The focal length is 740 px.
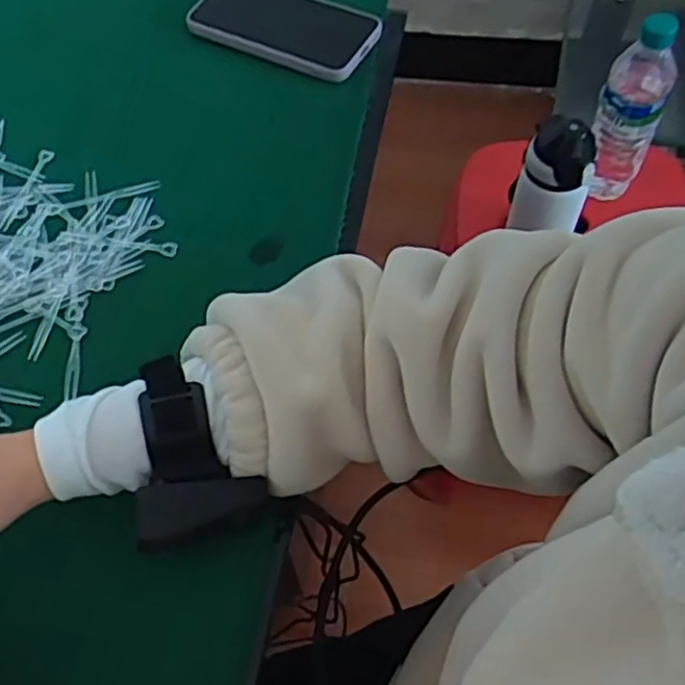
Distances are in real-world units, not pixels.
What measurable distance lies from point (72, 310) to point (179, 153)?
216 mm

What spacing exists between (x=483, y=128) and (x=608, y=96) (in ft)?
2.78

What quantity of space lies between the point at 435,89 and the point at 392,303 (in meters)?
1.38

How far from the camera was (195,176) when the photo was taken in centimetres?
67.6

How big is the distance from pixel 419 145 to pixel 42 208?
3.968 feet

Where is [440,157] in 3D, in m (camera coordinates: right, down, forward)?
(0.211, -0.398, 1.660)

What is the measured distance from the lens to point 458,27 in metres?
1.57

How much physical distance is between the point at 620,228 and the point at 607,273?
0.98 inches

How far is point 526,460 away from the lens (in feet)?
1.17

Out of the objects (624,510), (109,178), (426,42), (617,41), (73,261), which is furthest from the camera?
(426,42)

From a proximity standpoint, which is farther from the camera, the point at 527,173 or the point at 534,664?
the point at 527,173

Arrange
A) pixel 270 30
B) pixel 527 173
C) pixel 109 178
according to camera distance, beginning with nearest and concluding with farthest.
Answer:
pixel 270 30 → pixel 109 178 → pixel 527 173

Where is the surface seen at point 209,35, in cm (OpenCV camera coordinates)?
(-11.2, -25.6, 63.6)

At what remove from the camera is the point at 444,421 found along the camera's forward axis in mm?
391

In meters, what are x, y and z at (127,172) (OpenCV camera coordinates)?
(-0.197, -0.155, 0.679)

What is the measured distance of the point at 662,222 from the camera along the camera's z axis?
1.135ft

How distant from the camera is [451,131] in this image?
5.397ft

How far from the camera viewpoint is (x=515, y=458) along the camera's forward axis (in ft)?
1.18

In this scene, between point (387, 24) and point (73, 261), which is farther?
point (387, 24)

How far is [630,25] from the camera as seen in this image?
1.39 meters

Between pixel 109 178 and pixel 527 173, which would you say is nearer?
pixel 109 178

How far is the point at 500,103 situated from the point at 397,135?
22.4 centimetres

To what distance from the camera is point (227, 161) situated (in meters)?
0.66
